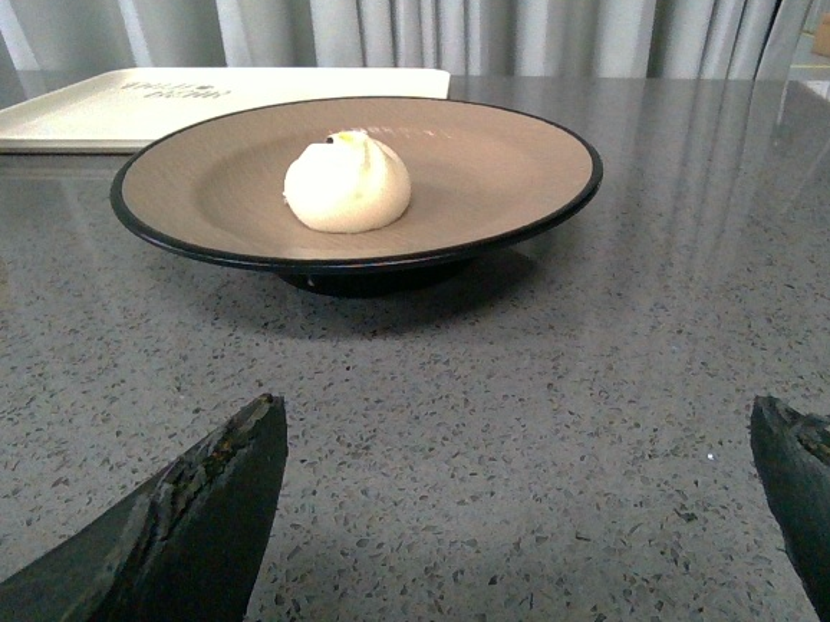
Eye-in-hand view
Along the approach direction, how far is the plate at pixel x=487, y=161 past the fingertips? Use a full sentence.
The fingertips would draw level with the plate after a forward move of 23.9 cm.

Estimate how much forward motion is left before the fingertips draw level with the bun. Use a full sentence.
Depth-wise, along the approach, the bun lies in front of the fingers by 15.7 cm.

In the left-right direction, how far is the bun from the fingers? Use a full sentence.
The arm's lateral step to align the jaws with the bun is 5.7 cm to the left.

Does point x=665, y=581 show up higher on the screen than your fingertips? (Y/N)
N.

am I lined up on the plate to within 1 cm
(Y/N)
N

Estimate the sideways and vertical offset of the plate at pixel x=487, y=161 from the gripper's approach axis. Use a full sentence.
The in-plane displacement from the gripper axis to the plate at pixel x=487, y=161 amounts to 0.7 cm to the right and 3.2 cm down.

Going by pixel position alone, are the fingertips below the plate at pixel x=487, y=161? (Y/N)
Y.

